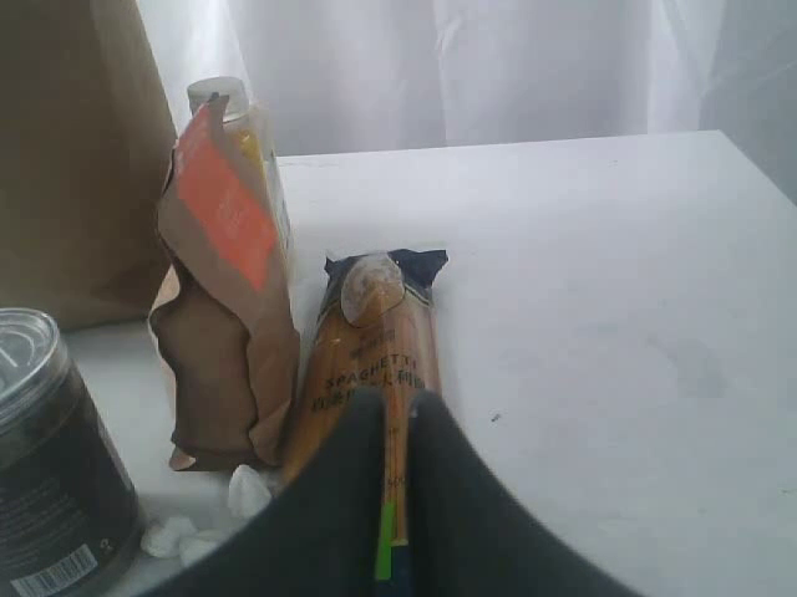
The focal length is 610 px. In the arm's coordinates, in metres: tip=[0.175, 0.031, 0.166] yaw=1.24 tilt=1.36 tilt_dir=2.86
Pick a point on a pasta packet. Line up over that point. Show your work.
Pasta packet: pixel (372, 330)
Going straight down, the gripper lands: below the image
Error right in the image ≈ -0.037 m
Error up in the image ≈ 0.213 m
Image right, in the arm's axes = (cos(yaw), sin(yaw)) = (cos(1.24), sin(1.24)) = (0.325, 0.946)
Image up, in the arm's axes = (-sin(yaw), cos(yaw)) = (-0.946, 0.325)
Move = error right * image right + error up * image up = -0.037 * (0.325, 0.946) + 0.213 * (-0.946, 0.325) = (-0.214, 0.034) m
Target = tip + move = (0.175, 0.031) + (-0.214, 0.034) = (-0.039, 0.065) m
Distance to move = sqrt((-0.214)^2 + 0.034^2) = 0.217 m
Already lined up (within 0.02 m)? 0.217 >= 0.02, so no
